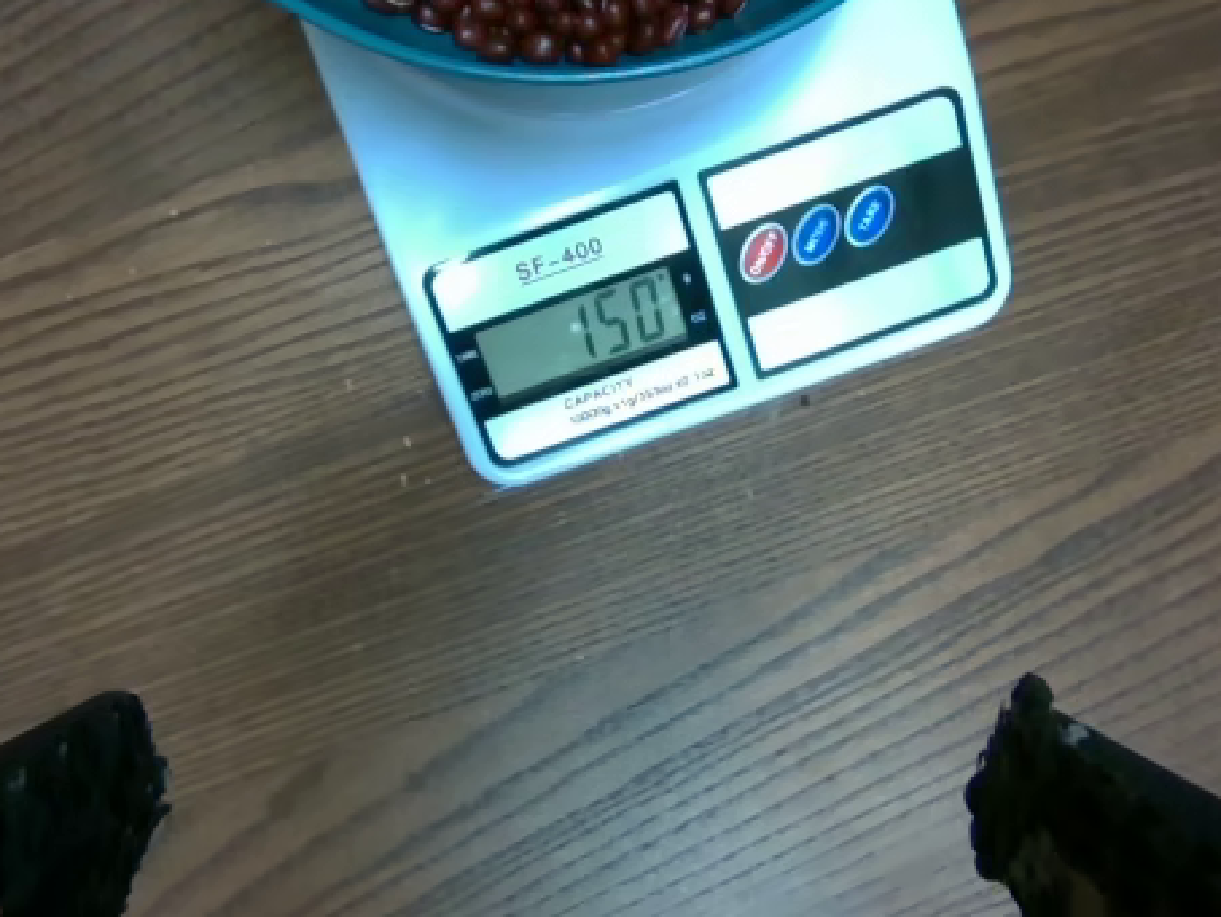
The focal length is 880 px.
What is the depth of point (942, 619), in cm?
26.2
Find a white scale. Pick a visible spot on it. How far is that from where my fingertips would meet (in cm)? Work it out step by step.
Where the fingertips would meet: at (578, 744), depth ~ 9.5 cm
White scale: at (687, 240), depth ~ 22.2 cm
Forward = object depth - fingertip depth = 22.2 - 9.5 = 12.7 cm
Right of the fingertips ~ 2.6 cm
Down from the fingertips ~ -8.3 cm
Distance = sqrt(forward**2 + right**2 + down**2) = sqrt(12.7**2 + 2.6**2 + (-8.3)**2) = 15.4 cm
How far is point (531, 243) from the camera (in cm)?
22.0
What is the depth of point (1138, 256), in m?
0.247
